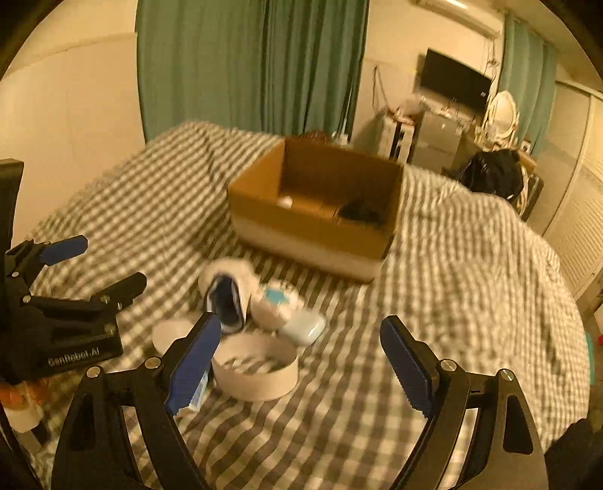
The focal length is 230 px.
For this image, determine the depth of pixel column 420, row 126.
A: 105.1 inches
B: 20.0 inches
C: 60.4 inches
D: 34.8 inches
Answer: C
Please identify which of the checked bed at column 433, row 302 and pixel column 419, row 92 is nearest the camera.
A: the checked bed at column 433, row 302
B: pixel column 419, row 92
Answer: A
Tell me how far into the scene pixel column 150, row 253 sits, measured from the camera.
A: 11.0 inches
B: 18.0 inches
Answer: A
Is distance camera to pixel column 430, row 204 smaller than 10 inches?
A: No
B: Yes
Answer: A
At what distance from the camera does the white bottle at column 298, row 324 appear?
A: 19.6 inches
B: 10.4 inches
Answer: B
